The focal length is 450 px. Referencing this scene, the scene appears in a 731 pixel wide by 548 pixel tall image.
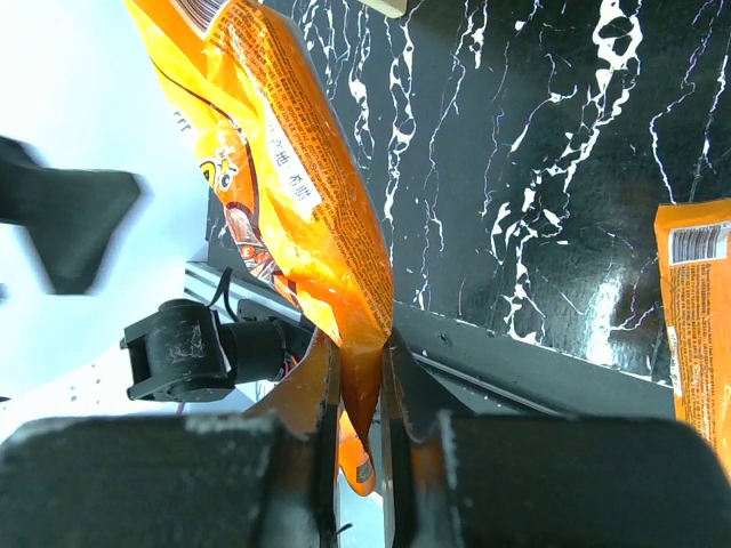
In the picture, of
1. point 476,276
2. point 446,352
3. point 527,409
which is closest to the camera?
point 527,409

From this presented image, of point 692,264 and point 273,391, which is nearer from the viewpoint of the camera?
point 273,391

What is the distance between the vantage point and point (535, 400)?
0.284m

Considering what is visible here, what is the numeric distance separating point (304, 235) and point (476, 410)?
0.229 m

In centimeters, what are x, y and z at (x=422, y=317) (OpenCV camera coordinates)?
(4.1, 3.1, 35.1)

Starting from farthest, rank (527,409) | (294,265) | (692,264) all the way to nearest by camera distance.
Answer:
(527,409) → (692,264) → (294,265)

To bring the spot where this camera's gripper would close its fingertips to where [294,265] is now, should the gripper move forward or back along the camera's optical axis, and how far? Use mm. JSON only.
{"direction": "back", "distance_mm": 30}

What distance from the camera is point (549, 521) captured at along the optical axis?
0.029m

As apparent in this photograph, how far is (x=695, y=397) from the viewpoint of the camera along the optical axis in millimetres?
192

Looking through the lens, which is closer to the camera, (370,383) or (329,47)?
(370,383)

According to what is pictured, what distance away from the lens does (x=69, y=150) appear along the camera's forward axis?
0.568m

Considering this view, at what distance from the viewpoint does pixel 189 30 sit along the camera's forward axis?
0.108 meters

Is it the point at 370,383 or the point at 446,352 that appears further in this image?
the point at 446,352

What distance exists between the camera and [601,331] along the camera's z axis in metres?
0.244

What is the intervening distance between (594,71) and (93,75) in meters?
0.596

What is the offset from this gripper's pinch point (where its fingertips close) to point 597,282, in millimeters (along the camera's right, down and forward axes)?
(127, -17, 96)

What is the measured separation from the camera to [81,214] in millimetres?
206

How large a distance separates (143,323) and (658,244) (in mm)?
390

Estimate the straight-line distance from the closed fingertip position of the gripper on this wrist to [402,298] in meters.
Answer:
0.209

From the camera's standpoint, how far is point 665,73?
0.221 metres

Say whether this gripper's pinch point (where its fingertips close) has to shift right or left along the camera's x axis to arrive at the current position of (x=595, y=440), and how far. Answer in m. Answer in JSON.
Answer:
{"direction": "right", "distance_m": 0.018}

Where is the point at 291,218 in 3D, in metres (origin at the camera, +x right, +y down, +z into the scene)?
(-0.020, -0.016, 0.115)

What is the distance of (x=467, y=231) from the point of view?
311 mm

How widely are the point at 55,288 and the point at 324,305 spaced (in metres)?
0.171

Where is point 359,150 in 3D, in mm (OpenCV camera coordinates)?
(-10, -114, 396)

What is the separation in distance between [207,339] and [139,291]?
0.345 meters

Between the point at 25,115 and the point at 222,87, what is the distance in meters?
0.586
